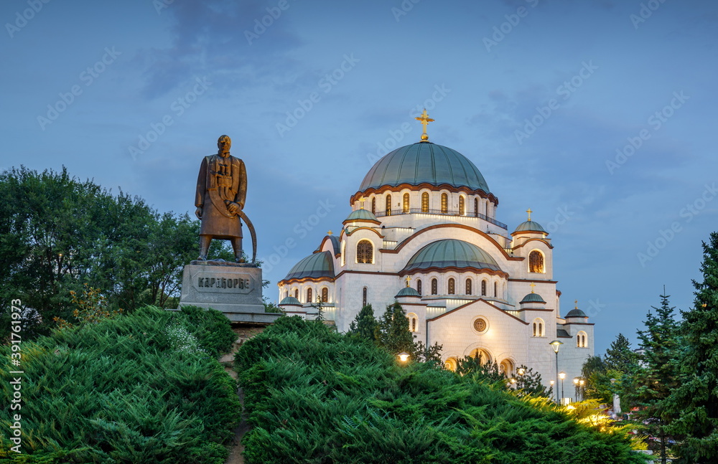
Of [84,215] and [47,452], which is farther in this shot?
[84,215]

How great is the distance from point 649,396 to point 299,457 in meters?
8.95

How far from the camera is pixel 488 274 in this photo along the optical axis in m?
46.7

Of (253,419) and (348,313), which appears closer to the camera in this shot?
(253,419)

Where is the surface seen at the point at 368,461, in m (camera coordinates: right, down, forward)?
(0.12, 2.92, 9.09)

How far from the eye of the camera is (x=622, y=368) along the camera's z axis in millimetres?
21812

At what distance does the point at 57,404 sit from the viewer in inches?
373

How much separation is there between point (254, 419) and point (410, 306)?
3436 cm

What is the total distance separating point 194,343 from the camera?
12156mm

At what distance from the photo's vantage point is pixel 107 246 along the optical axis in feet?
97.6

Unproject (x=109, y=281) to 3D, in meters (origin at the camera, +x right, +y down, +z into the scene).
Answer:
(-9.95, 1.98, 28.58)

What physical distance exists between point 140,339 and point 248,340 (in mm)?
1825

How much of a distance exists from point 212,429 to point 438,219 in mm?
41912

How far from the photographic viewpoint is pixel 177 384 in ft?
34.3

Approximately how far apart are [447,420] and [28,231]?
78.1ft

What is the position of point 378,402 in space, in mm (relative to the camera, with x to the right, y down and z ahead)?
(278, 2407, 10094)

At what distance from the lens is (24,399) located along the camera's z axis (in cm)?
972

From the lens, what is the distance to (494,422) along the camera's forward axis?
10047 millimetres

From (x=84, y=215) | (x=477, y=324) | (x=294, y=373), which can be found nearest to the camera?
(x=294, y=373)

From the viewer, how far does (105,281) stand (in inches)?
1093

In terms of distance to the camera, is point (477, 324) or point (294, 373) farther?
point (477, 324)

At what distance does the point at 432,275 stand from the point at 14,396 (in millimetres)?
37972

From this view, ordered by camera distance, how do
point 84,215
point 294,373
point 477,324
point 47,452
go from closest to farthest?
1. point 47,452
2. point 294,373
3. point 84,215
4. point 477,324
